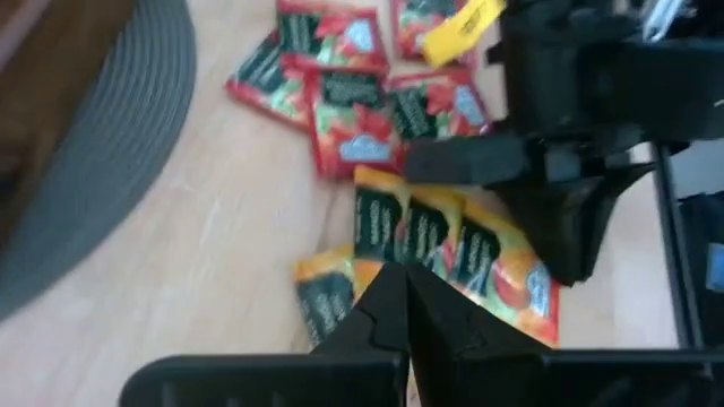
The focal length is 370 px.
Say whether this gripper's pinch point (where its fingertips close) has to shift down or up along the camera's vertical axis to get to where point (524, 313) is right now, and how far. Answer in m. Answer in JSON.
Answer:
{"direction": "down", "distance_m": 0.041}

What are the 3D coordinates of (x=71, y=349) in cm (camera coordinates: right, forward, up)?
(-13.0, 16.1, -6.3)

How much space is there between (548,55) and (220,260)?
191mm

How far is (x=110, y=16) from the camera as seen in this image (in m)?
0.212

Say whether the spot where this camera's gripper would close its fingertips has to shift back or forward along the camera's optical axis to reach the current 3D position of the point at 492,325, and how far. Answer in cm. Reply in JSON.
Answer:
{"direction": "back", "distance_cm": 4.3}

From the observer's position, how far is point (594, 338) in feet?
0.703

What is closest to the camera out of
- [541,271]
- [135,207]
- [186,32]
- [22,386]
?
[22,386]

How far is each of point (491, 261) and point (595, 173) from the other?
0.076m

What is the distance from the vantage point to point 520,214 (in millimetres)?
212

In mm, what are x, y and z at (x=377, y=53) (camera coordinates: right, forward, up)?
(8, 256, 108)

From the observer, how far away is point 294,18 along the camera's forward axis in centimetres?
25.4

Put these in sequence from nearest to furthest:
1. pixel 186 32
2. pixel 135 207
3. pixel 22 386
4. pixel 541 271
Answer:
1. pixel 22 386
2. pixel 135 207
3. pixel 541 271
4. pixel 186 32

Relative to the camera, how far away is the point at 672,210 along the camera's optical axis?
0.875 feet

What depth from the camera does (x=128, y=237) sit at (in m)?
0.183

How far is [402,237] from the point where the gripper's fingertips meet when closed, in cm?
9.8

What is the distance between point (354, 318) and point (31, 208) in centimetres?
19.4

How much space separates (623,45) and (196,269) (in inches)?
8.86

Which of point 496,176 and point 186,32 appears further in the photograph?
point 186,32

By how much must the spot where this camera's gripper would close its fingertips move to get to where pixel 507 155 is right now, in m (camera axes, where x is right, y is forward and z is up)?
(0.059, 0.069, 0.044)

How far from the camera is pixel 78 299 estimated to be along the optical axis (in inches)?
6.63

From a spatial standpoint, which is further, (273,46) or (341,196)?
(273,46)

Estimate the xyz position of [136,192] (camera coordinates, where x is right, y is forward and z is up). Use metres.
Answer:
(-0.121, 0.191, 0.008)

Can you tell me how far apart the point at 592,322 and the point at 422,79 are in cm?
19.0

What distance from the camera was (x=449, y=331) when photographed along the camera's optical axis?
65 mm

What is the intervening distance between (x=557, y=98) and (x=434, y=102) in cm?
8.9

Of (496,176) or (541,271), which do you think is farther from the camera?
(541,271)

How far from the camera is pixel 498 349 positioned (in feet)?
0.188
